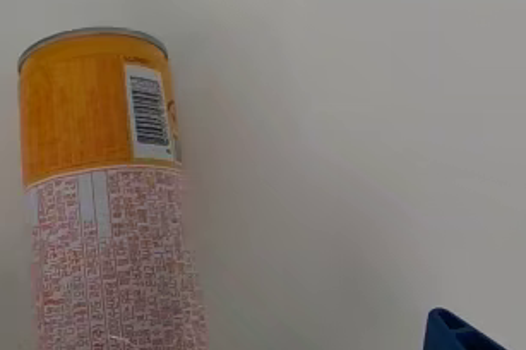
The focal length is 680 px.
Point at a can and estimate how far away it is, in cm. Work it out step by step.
Location: (110, 261)
Edge pixels: (33, 269), (190, 255)
Size in pixels = sqrt((190 - 33)^2 + (269 - 255)^2) = 158 px
Physical size ≈ 4.6 cm
Distance from the camera = focal length * physical size / size in pixels = 680 * 4.6 / 158 = 19.8 cm
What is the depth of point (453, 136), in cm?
25.0
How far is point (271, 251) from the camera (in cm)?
23.8
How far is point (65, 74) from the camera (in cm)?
20.7
